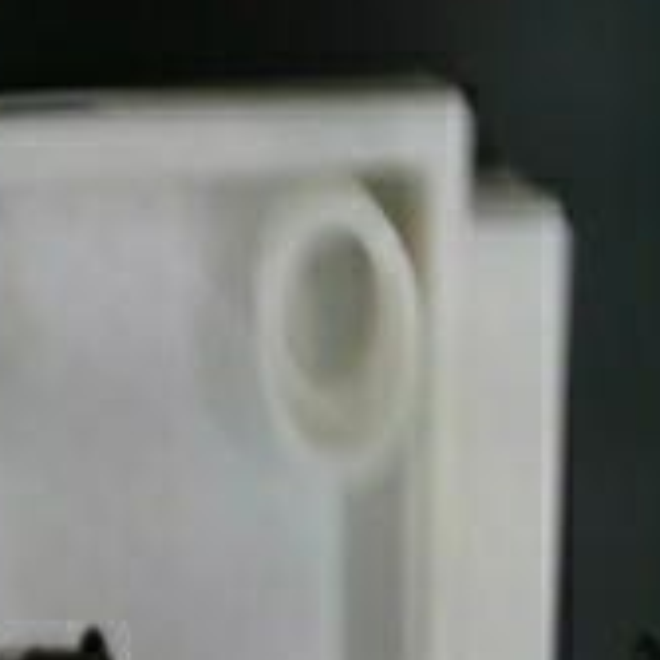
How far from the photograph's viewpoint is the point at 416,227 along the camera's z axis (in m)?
0.131

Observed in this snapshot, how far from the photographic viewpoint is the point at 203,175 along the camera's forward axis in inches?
5.66

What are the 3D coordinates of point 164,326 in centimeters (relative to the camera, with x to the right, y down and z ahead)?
(-3.9, -0.1, 14.8)

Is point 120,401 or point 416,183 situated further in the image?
point 120,401

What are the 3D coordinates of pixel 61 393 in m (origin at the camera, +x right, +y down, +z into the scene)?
(-0.064, 0.008, 0.148)

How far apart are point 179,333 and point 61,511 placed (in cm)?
3.9

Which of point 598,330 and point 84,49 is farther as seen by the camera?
point 598,330

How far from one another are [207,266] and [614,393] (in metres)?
0.107

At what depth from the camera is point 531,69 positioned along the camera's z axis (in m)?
0.148

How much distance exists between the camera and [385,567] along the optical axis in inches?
6.49

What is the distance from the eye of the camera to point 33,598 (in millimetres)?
155

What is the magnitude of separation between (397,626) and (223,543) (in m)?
0.049

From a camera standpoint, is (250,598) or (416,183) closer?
(416,183)

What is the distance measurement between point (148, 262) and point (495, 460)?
0.083 metres

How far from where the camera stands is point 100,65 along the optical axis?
0.451 feet

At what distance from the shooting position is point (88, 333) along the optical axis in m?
0.146

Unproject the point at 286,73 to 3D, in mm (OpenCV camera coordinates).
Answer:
(-10, -33, 142)

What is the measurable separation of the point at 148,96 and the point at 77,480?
5.5 centimetres

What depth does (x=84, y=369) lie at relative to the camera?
0.147 m

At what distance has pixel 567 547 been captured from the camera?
172mm

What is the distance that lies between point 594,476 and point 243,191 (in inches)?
4.05
